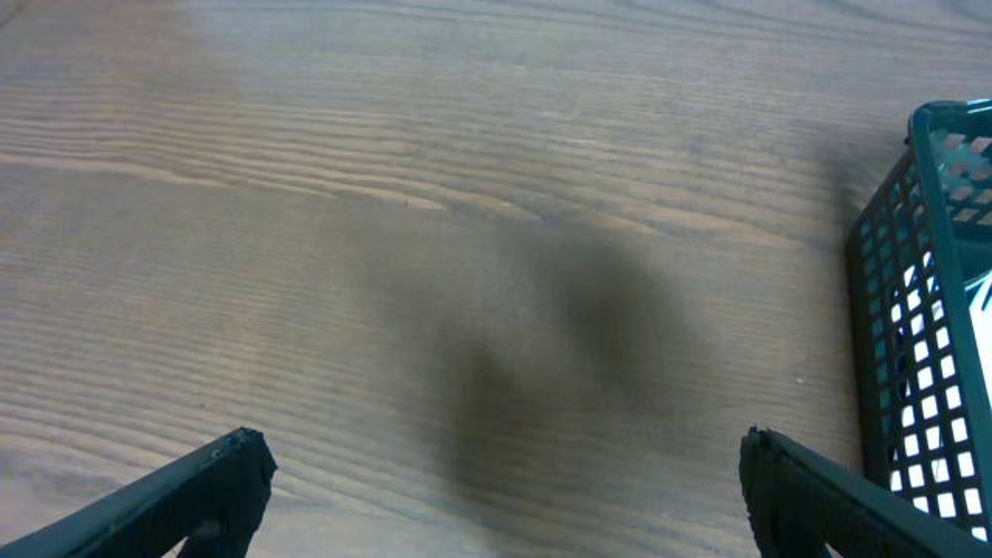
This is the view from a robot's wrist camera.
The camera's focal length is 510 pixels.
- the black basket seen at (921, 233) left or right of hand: right
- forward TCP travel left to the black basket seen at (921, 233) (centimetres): 14
